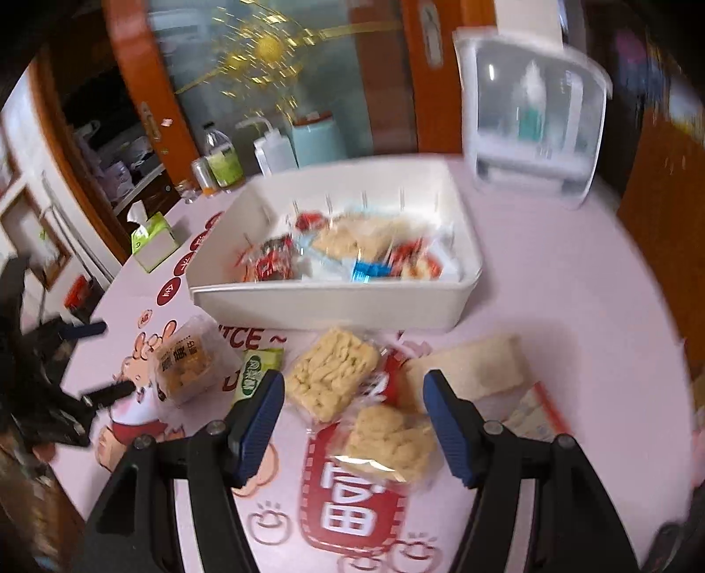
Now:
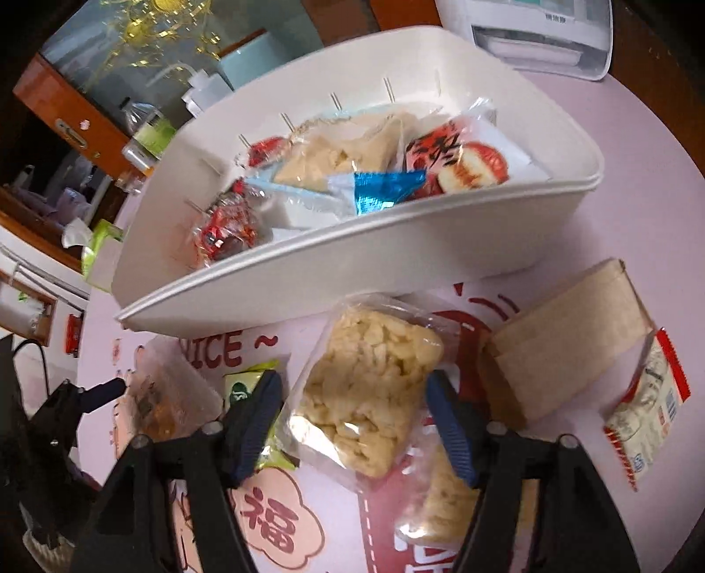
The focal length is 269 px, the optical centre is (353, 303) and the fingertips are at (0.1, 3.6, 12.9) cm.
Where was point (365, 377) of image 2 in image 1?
[333, 362]
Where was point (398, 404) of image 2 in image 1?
[346, 380]
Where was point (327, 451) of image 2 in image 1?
[300, 398]
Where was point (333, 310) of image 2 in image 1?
[325, 329]
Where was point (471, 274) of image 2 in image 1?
[407, 326]
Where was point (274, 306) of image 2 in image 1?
[289, 317]
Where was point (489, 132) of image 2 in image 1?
[438, 250]
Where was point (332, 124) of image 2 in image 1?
[355, 219]
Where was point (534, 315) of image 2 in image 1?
[439, 356]
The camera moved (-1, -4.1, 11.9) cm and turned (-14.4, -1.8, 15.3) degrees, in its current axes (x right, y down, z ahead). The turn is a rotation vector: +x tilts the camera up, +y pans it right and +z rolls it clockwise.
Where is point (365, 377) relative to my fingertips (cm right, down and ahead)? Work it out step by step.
Same point in image 1: (333, 362)
Lens distortion: small
Without the rotation = (333, 362) rotated by (14.4, 1.8, -15.3) degrees = (349, 296)
Parallax in y = 296 − 377 = -81 px
Pixels from centre = 296 − 303 = -7 px
Depth = (focal length × move down − pixels from centre × move ahead) ÷ parallax = (269 × (-4.1) − (-7) × 11.9) ÷ (-81) = (-1102.9 − (-83.3)) ÷ (-81) = -1019.6 ÷ (-81) = 12.6 cm
Right of the camera = (x − centre x) × depth ÷ focal length = (365 − 353) × 12.6 ÷ 269 = 0.6 cm
Down from the camera = (y − centre y) × depth ÷ focal length = (377 − 303) × 12.6 ÷ 269 = 3.5 cm
From the fingertips = (right, down, depth) − fingertips = (0.6, 3.5, 12.6) − (0.1, 3.6, 12.9) = (0.5, -0.1, -0.3) cm
Between the fingers? yes
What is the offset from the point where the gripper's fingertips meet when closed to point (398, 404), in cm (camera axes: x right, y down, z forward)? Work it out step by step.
Same point in image 1: (346, 380)
Lens distortion: small
Without the rotation = (346, 380) rotated by (14.4, 1.8, -15.3) degrees = (365, 309)
Parallax in y = 309 − 404 = -95 px
Pixels from centre = 309 − 303 = 6 px
Depth = (focal length × move down − pixels from centre × move ahead) ÷ parallax = (269 × (-4.1) − 6 × 11.9) ÷ (-95) = (-1102.9 − 71.4) ÷ (-95) = -1174.3 ÷ (-95) = 12.4 cm
Right of the camera ≈ 2.2 cm
Down from the camera ≈ 4.9 cm
From the fingertips = (right, down, depth) − fingertips = (2.2, 4.9, 12.4) − (0.1, 3.6, 12.9) = (2.1, 1.3, -0.5) cm
Between the fingers? maybe
